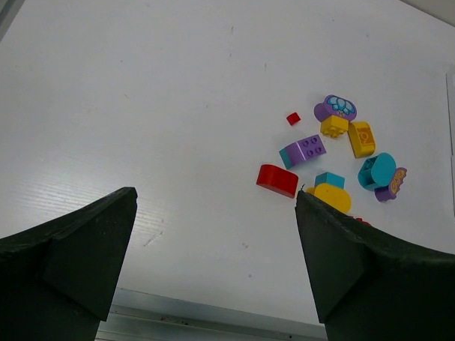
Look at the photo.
Suppose the image is mirrored across its vertical midline. Is the yellow block at pixel column 362, row 139 then left or right of centre?

left

Which of the gripper's sides, left or right, faces the purple block at pixel column 336, row 106 from the wrist camera's view?

right

